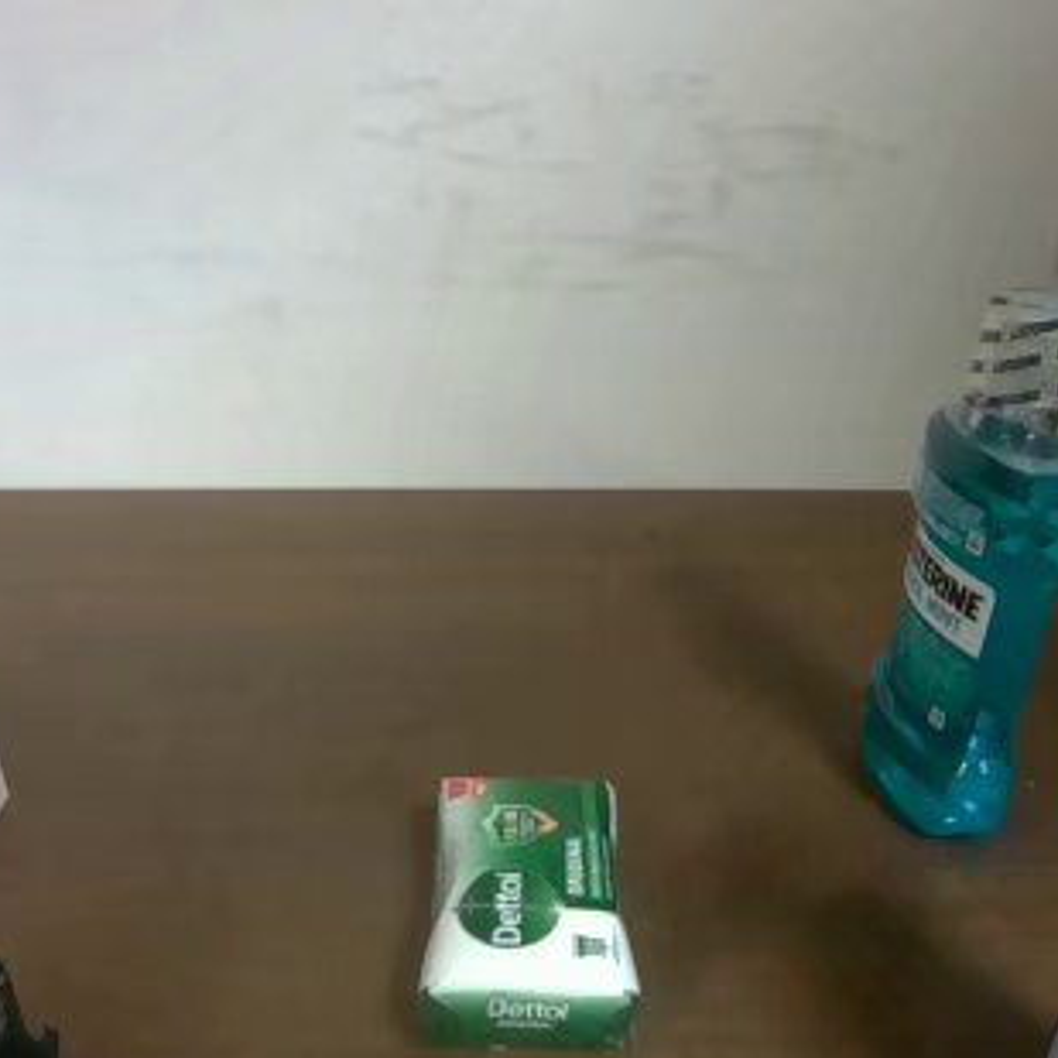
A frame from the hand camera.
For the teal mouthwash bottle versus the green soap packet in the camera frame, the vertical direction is up.
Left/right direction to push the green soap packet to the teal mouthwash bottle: right.
